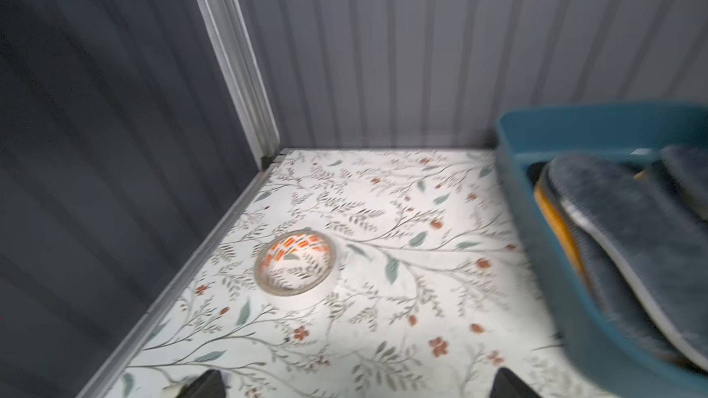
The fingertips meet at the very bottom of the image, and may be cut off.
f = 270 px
Looking at this frame, how far are the fingertips from the tape roll, in millimetres? Answer in a sentence.
The gap from the gripper tips to the tape roll is around 233 millimeters.
State the lateral offset of the grey insole at pixel (628, 226) with respect to the gripper tips. Give it in millimetres. Answer in a sentence.
For the fingers to line up with the grey insole at pixel (628, 226), the hand should shift 233 millimeters to the right.
Forward distance along the tool axis, fingertips to the grey insole at pixel (628, 226), in millimetres? Answer in a sentence.
Only counting the approach direction, the grey insole at pixel (628, 226) is forward of the fingertip plane by 146 millimeters.
